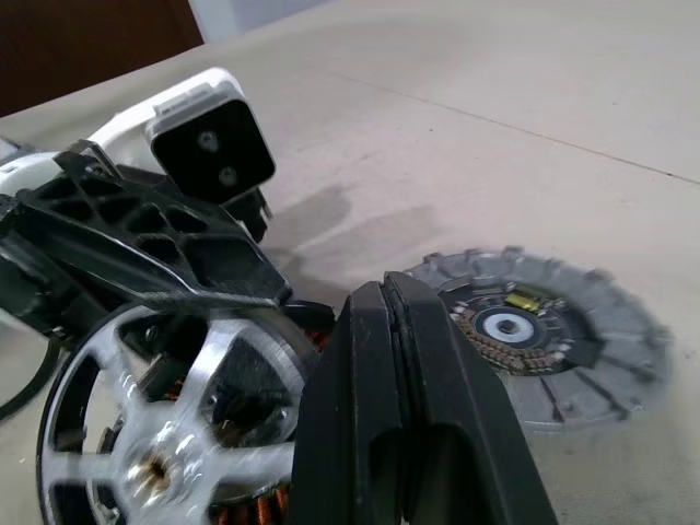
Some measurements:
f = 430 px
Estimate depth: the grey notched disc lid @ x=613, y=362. 0.129 m.
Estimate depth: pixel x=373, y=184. 0.274 m.
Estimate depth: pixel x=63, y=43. 0.857 m.
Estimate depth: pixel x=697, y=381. 0.141 m.
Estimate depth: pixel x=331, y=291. 0.209 m.
